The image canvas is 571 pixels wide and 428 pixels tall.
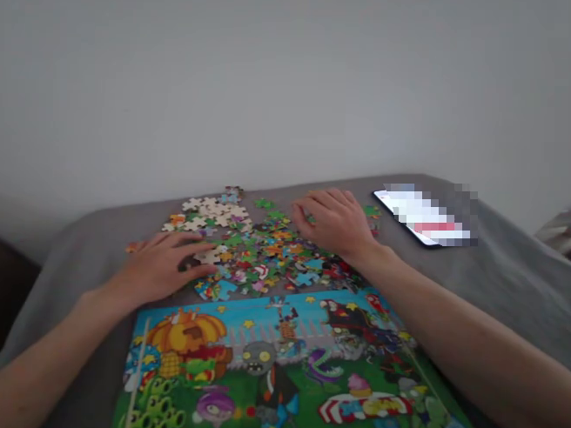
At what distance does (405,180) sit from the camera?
53.7 centimetres

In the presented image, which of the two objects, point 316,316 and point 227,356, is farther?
point 316,316

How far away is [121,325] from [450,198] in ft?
1.777

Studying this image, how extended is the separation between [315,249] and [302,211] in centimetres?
8.0

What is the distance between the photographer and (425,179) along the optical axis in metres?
0.533

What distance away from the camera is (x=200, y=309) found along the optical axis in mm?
335

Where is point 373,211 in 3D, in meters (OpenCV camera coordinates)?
(0.141, -0.007, 0.486)

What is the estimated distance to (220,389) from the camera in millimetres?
269

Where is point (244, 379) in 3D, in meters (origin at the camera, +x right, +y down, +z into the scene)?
(-0.041, 0.210, 0.280)

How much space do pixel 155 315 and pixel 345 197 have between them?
0.304m

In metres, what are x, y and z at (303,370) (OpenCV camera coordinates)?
(0.015, 0.201, 0.292)

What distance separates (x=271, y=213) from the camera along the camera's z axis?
0.474 metres

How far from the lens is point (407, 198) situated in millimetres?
506

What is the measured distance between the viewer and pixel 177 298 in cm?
34.4

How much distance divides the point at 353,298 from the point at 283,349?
11.3 cm

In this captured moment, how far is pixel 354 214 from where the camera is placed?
37.0cm

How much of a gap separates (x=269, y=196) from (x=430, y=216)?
27.4cm

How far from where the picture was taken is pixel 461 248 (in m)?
0.432

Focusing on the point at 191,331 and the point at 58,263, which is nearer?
the point at 191,331

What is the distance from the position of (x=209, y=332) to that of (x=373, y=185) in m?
0.414
